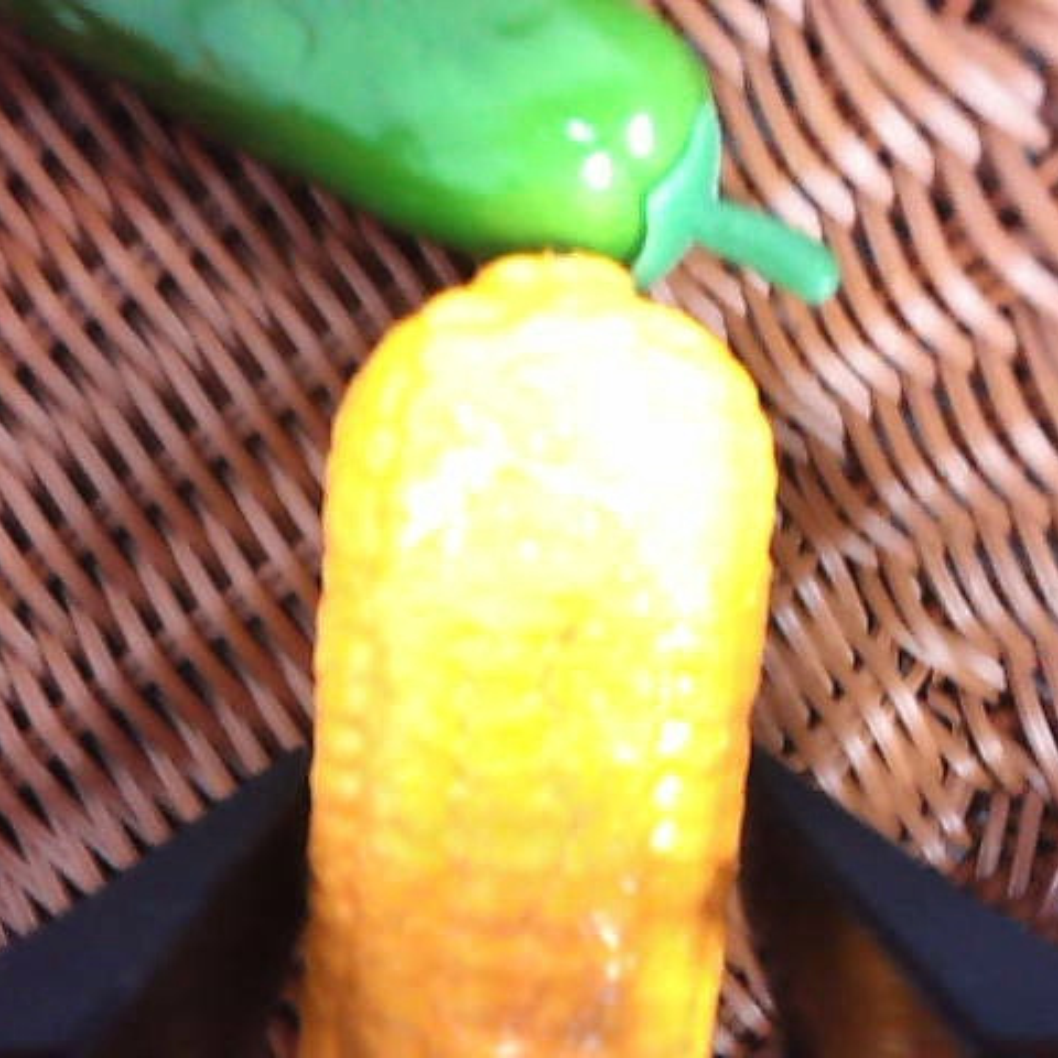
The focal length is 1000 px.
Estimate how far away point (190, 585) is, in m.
0.139
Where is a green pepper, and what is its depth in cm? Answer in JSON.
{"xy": [400, 100], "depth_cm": 10.9}
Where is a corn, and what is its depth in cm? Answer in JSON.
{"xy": [541, 664], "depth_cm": 9.0}
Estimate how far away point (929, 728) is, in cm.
14.4
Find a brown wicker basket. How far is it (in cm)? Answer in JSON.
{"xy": [69, 554], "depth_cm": 13.8}
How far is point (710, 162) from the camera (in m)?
0.112
